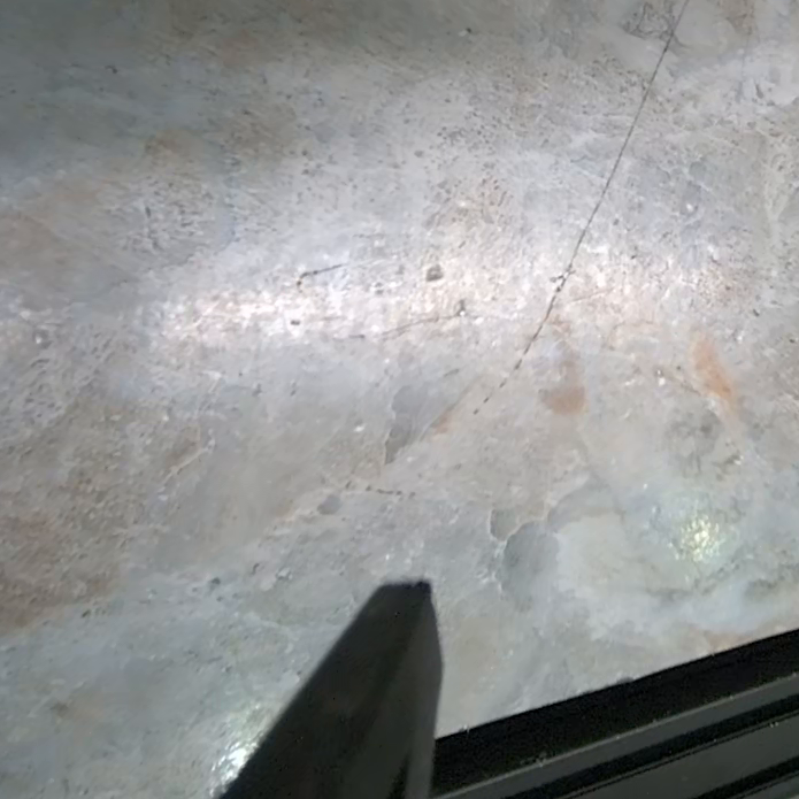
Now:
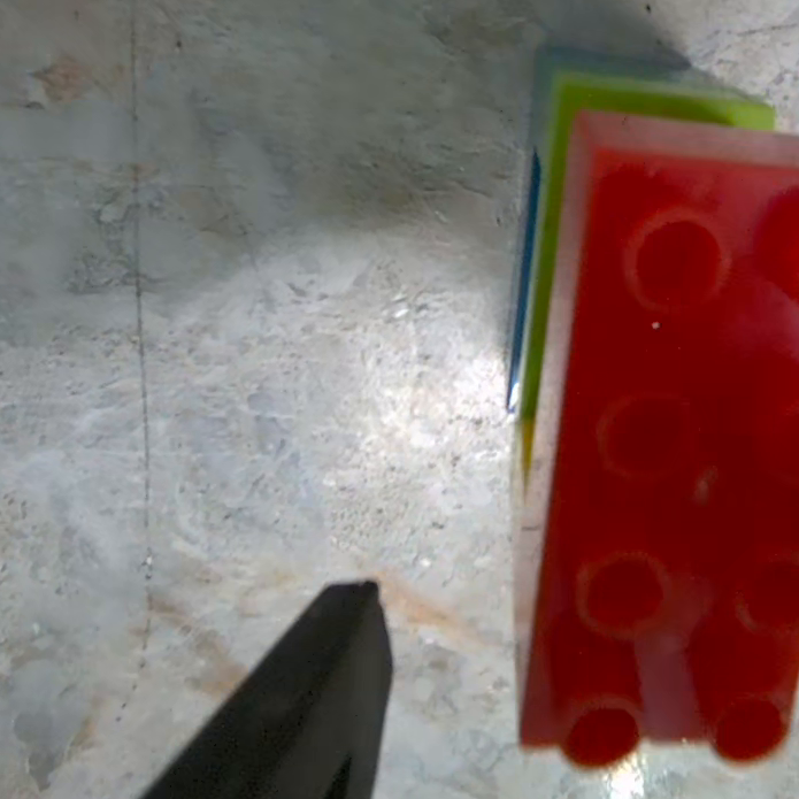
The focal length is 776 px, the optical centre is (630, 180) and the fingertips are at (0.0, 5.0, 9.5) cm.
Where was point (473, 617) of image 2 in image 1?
[743, 396]
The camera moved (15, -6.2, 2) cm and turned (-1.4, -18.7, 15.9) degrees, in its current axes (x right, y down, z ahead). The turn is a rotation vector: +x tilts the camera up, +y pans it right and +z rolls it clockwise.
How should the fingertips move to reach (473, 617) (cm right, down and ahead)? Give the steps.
Same point in image 1: (743, 396)
Lens distortion: small
With the camera's turn undone = (743, 396) rotated by (1.4, 18.7, -15.9) degrees = (1082, 319)
Parallax in x = 1082 - 473 = 609 px
Pixels from centre = 1082 - 630 = 452 px
Depth = (focal length · move right - pixels from centre · move ahead) / parallax = (776 · 15 - 452 · 2) / 609 = (11640 - 904) / 609 = 10736 / 609 = 17.6 cm
Right of the camera ≈ -3.6 cm
Down from the camera ≈ 9.3 cm
From the fingertips = (right, down, depth) - fingertips = (-3.6, 9.3, 17.6) - (0.0, 5.0, 9.5) = (-3.6, 4.3, 8.1) cm
Between the fingers? no
